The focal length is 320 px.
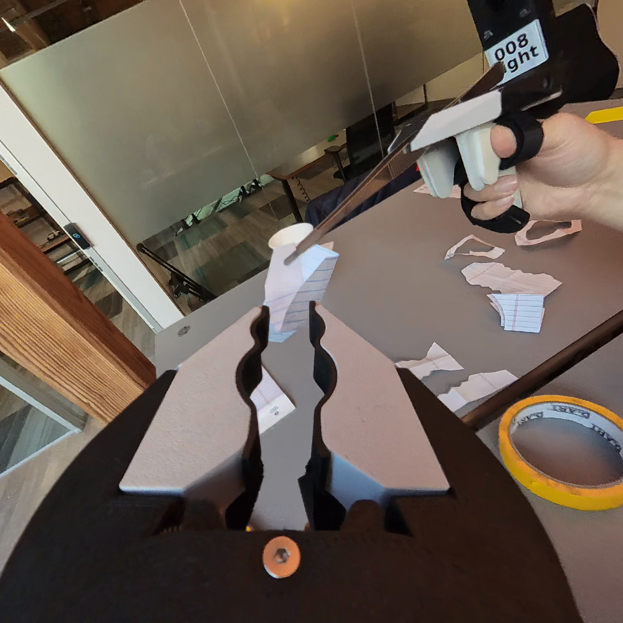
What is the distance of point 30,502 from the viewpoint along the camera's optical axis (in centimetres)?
184.0

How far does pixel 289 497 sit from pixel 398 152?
342 mm

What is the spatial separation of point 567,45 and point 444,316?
201.7cm

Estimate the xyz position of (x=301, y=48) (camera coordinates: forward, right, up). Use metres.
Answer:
(1.975, -0.078, 1.497)

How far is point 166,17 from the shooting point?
1.66 meters

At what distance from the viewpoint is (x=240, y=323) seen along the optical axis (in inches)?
4.54

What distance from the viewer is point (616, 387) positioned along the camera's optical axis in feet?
1.06

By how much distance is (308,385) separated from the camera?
0.46m

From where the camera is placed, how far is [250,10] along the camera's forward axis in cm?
179.9

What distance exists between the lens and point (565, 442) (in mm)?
300

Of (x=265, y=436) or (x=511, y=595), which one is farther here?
(x=265, y=436)

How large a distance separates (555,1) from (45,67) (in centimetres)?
333.3

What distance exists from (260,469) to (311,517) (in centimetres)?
8.1

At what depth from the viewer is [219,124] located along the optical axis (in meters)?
1.93

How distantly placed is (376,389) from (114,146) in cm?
219.2

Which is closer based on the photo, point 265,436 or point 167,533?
point 167,533

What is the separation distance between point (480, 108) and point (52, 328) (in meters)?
0.91

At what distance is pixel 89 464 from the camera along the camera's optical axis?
0.06 metres

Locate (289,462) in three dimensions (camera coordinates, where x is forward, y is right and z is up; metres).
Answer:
(0.371, -0.029, -0.187)

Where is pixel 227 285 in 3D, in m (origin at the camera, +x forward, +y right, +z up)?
(3.287, -0.898, 0.239)
